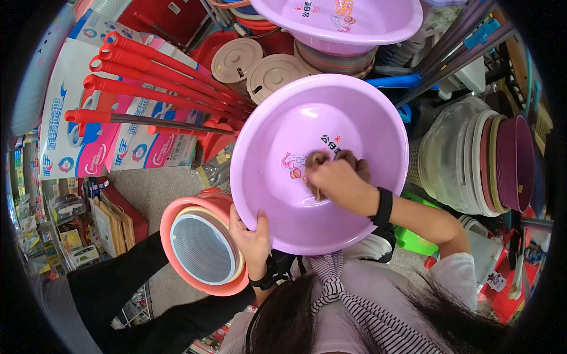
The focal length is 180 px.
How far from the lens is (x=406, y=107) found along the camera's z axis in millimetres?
613

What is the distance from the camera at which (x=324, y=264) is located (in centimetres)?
30.3

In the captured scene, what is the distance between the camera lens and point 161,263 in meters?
0.567

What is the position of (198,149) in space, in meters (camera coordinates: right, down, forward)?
(-0.452, -0.139, 0.905)

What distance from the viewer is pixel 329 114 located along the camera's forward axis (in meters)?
0.347

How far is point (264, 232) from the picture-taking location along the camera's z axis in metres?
0.279

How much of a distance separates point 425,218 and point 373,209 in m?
0.106

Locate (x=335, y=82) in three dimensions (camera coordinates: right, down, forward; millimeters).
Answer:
(74, -128, 221)

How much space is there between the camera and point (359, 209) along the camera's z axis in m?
0.264

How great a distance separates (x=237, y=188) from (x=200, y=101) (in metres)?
0.340

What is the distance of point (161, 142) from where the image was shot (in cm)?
59.1

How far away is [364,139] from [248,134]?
0.266 m

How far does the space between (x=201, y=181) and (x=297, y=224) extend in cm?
66.4

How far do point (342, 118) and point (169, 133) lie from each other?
61.8cm

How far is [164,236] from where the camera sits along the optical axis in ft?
1.626

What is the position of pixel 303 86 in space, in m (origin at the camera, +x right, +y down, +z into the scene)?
(0.028, -0.119, 0.222)

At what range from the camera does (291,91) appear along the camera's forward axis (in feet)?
0.730
